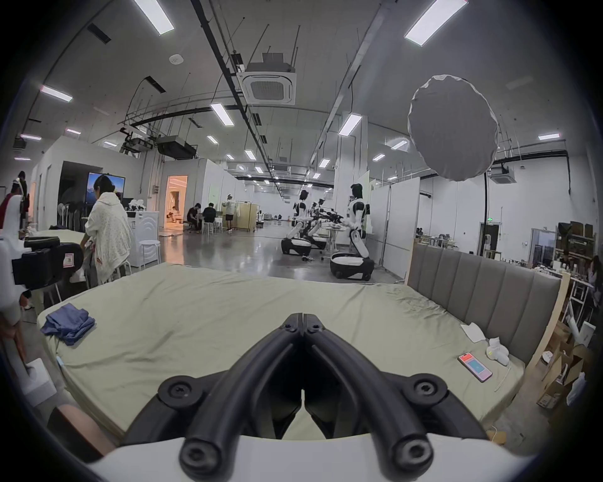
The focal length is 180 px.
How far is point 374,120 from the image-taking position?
5.75 meters

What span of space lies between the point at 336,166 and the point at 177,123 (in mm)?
7248

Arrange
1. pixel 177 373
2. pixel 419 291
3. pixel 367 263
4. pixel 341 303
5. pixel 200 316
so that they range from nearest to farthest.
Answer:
1. pixel 177 373
2. pixel 200 316
3. pixel 341 303
4. pixel 419 291
5. pixel 367 263

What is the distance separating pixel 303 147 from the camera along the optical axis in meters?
8.33

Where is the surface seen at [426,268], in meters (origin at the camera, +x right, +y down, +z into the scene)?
(0.858, 0.191, 1.027)

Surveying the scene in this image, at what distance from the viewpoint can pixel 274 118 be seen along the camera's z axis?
6.46 m

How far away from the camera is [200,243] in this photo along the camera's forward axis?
14.952ft

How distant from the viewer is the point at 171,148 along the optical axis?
16.726ft

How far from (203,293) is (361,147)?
704.0 centimetres

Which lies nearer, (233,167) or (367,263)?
(367,263)

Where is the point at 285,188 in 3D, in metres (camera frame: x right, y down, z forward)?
(-0.746, -2.517, 8.254)

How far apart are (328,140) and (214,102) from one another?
5191mm

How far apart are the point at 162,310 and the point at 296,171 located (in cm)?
905.5

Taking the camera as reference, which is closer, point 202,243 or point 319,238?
point 202,243

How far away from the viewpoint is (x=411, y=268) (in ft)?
3.99

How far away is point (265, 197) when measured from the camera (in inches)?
324.25

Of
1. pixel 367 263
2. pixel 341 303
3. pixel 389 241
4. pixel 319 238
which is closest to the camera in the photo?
pixel 341 303

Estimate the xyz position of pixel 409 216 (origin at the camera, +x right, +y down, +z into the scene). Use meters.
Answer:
(1.823, -0.404, 2.643)

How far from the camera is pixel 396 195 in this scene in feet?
10.18

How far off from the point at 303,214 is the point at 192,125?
745.8cm

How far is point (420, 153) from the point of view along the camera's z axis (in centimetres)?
121.0

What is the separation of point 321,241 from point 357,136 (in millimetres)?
4412

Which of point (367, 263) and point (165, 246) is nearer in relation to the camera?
point (367, 263)
